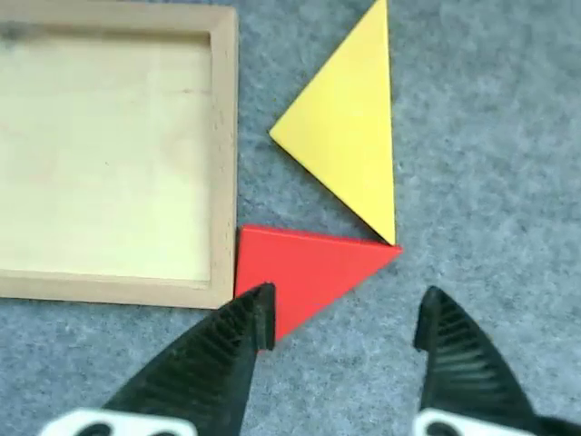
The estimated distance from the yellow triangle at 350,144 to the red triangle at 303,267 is 5.5 cm.
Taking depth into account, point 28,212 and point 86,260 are 3.3 cm apart.
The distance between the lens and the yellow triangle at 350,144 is 16.7 cm.
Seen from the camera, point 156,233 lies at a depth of 18.2 cm.
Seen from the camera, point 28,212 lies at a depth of 18.2 cm.
